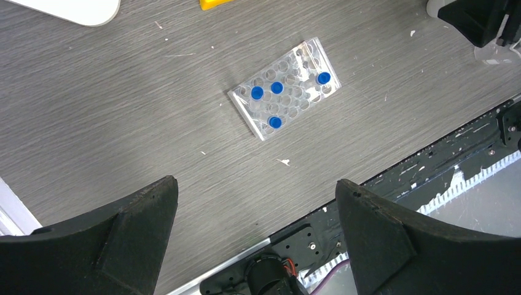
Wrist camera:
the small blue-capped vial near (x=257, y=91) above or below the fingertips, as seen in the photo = above
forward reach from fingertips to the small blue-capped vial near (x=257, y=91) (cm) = 14.7
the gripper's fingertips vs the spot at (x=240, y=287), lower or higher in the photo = higher
